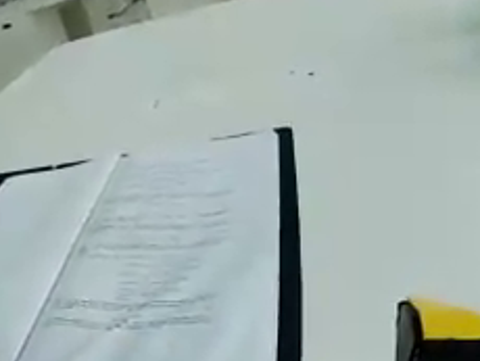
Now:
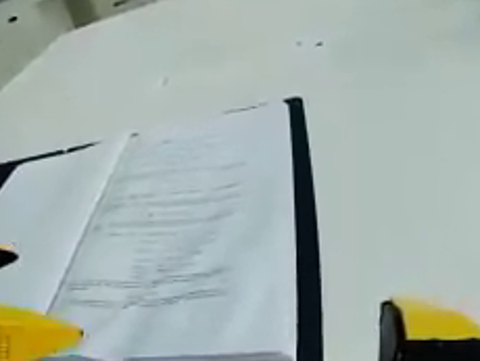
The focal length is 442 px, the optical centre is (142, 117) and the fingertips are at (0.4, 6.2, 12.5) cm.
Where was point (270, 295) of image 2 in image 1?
[252, 324]
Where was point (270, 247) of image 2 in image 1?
[254, 277]
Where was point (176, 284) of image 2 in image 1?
[160, 309]
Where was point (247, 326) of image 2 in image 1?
[229, 354]
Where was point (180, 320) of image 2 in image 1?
[163, 344]
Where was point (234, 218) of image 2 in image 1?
[220, 246]
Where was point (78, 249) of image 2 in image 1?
[63, 269]
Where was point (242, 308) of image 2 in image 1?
[225, 336]
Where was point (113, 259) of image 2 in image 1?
[99, 280]
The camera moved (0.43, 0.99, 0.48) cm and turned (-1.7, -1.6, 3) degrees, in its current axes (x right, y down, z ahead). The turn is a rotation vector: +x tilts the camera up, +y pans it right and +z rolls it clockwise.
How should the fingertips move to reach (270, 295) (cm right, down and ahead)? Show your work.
Same point in image 1: (252, 324)
Lens distortion: too large to triangulate
Depth ≈ 24.8 cm
Right of the camera ≈ 7.8 cm
Down from the camera ≈ 10.9 cm
Offset = (right, down, depth) − fingertips = (7.8, 10.9, 24.8) − (0.4, 6.2, 12.5) = (7.4, 4.7, 12.3) cm
Between the fingers? no
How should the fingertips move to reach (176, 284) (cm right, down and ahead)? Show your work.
Same point in image 1: (160, 309)
Lens distortion: too large to triangulate
Depth ≈ 28.9 cm
Right of the camera ≈ 2.3 cm
Down from the camera ≈ 11.6 cm
Offset = (right, down, depth) − fingertips = (2.3, 11.6, 28.9) − (0.4, 6.2, 12.5) = (1.9, 5.4, 16.4) cm
Between the fingers? no
